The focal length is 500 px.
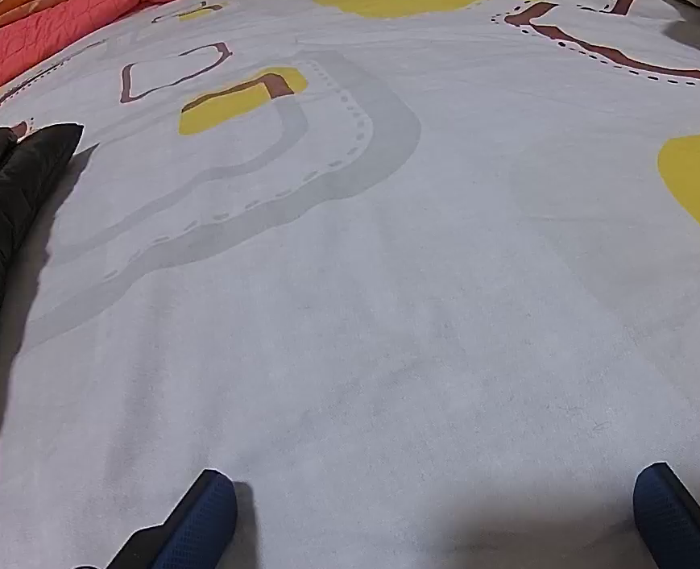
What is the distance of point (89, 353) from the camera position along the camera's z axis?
15.6 cm

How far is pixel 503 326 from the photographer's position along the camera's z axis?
0.130 meters

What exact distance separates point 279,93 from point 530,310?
224 mm

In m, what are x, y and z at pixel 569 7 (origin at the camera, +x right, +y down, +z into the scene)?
(0.198, -0.278, 0.393)

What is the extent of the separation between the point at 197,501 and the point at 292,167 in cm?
15.5

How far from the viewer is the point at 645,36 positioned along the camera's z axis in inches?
12.40

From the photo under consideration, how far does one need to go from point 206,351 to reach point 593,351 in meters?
0.111

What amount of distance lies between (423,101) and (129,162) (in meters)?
0.170

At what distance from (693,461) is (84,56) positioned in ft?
2.977

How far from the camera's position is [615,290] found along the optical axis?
0.131 m

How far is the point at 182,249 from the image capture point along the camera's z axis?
0.187m

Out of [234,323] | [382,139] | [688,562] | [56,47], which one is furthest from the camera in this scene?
[56,47]

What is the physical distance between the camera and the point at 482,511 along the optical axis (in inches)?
3.75

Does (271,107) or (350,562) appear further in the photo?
(271,107)

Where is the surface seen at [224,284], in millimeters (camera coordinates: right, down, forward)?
(-43, 0, 166)

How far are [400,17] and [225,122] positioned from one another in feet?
0.751

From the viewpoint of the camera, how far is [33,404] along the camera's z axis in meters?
0.144

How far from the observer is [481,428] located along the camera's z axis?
0.360ft

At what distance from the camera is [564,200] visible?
0.166 metres

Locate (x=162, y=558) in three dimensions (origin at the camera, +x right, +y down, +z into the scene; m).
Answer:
(-0.036, 0.047, 0.075)

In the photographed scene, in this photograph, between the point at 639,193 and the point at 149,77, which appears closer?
the point at 639,193

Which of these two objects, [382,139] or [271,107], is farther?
[271,107]

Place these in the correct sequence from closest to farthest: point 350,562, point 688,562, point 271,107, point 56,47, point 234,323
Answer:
1. point 688,562
2. point 350,562
3. point 234,323
4. point 271,107
5. point 56,47
